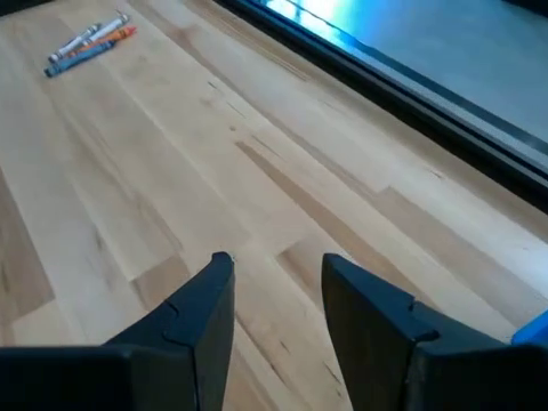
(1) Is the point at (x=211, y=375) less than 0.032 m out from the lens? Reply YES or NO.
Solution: NO
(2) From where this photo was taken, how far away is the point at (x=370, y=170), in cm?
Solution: Roughly 31.2 cm.
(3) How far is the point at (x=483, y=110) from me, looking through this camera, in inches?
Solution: The point at (x=483, y=110) sits about 69.3 in away.
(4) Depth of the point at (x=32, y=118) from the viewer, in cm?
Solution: Somewhere near 34.4 cm.
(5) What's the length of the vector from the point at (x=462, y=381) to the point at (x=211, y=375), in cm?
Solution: My estimate is 4.2 cm.
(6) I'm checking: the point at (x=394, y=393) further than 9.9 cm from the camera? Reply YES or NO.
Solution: NO
